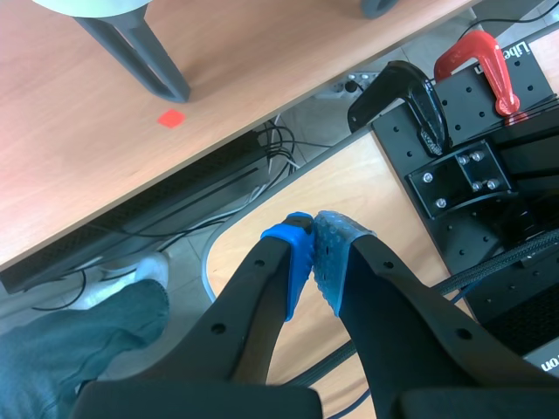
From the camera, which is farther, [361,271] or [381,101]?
[381,101]

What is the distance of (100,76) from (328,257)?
1.238ft

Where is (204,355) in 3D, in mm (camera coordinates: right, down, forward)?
(-14, 25, 61)

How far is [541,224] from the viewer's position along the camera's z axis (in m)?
0.33

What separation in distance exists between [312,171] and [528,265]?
10.05 inches

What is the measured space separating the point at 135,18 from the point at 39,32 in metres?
0.27

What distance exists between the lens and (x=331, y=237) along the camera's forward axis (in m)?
0.11

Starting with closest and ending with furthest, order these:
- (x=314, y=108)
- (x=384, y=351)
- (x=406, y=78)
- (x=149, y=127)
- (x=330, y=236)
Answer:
(x=384, y=351) < (x=330, y=236) < (x=406, y=78) < (x=149, y=127) < (x=314, y=108)

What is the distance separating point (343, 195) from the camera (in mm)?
372

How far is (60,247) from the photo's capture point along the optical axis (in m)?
0.52

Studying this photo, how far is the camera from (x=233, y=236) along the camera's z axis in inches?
14.51

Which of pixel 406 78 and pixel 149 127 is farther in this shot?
pixel 149 127

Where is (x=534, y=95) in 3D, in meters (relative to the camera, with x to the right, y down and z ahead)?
(0.274, -0.132, 0.370)

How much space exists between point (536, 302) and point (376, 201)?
0.20 m

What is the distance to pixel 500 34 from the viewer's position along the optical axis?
1.06m

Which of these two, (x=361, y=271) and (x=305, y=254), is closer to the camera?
(x=361, y=271)

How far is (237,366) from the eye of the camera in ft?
0.20

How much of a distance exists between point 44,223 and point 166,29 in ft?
0.84

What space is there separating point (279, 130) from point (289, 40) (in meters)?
0.69

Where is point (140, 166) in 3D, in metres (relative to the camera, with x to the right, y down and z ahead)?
(-0.158, -0.056, 0.381)

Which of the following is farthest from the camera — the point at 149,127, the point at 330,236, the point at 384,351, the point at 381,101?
the point at 381,101

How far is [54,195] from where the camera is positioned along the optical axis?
37.9 centimetres

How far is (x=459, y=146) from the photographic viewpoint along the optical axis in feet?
1.14
